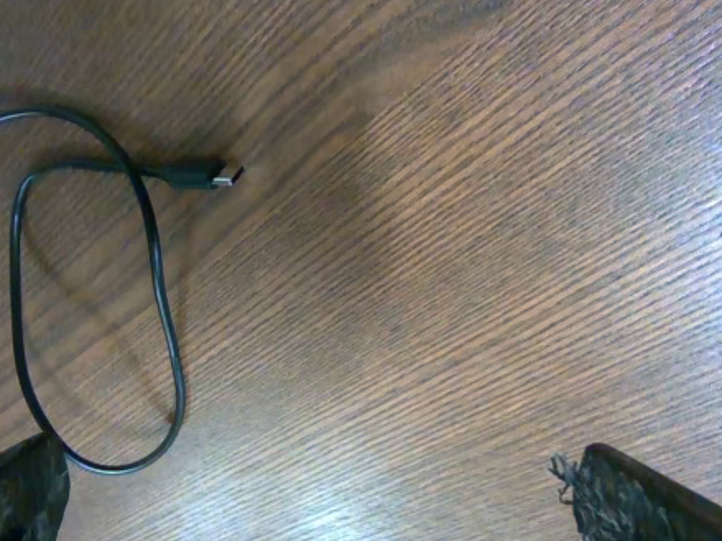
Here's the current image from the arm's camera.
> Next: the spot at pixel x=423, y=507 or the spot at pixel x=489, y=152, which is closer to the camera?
The spot at pixel x=489, y=152
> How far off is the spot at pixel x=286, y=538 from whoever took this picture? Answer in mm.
Roughly 209 mm
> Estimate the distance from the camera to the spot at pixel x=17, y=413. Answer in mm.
Roughly 221 mm
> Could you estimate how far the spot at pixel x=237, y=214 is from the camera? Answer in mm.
Roughly 165 mm
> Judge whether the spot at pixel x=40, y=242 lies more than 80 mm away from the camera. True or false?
True
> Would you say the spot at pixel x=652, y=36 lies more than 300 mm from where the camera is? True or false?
False
